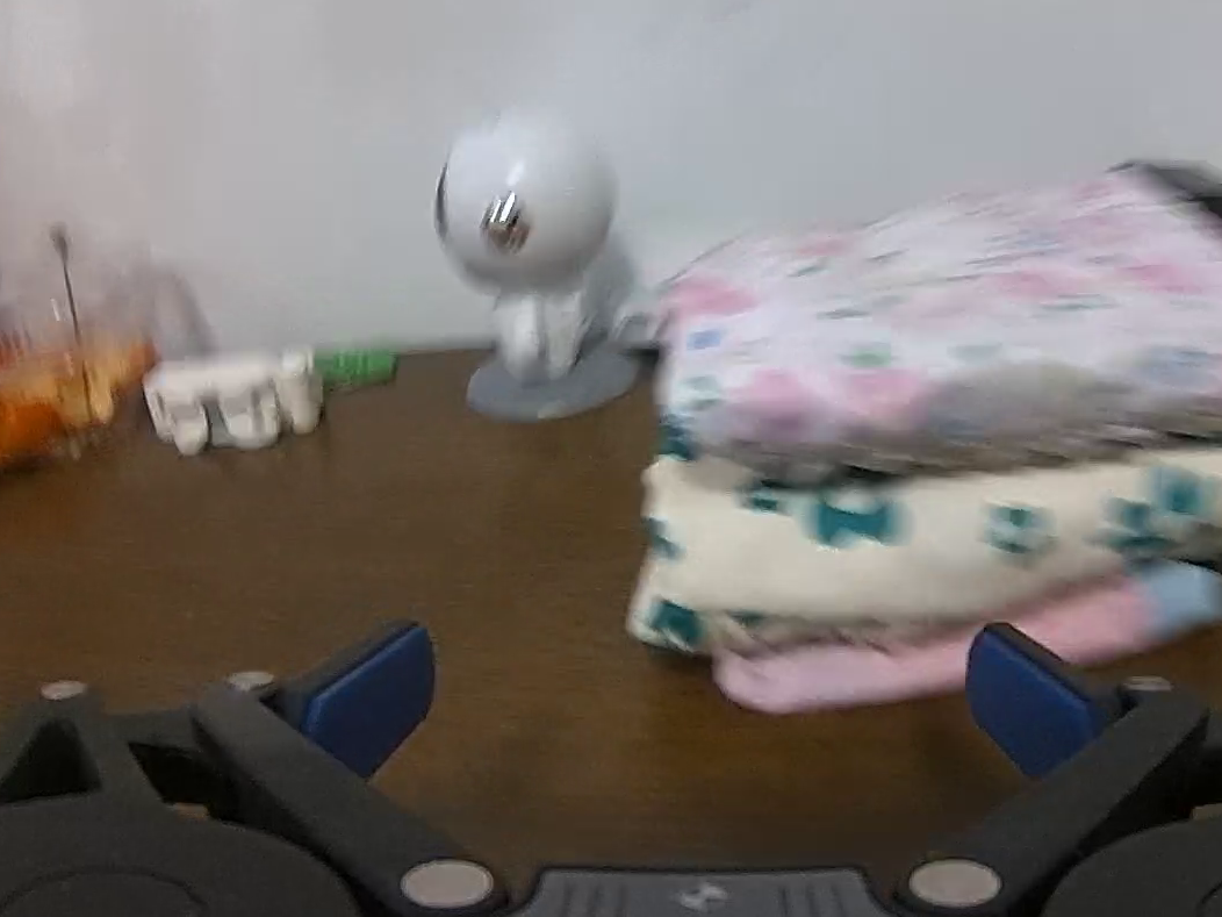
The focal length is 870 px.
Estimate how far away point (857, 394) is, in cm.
19.6
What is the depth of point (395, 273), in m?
0.443
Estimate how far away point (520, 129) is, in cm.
37.6
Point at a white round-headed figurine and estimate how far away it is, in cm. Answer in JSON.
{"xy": [527, 192], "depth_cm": 35.5}
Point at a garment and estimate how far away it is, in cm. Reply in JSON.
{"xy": [1134, 611], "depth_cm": 22.7}
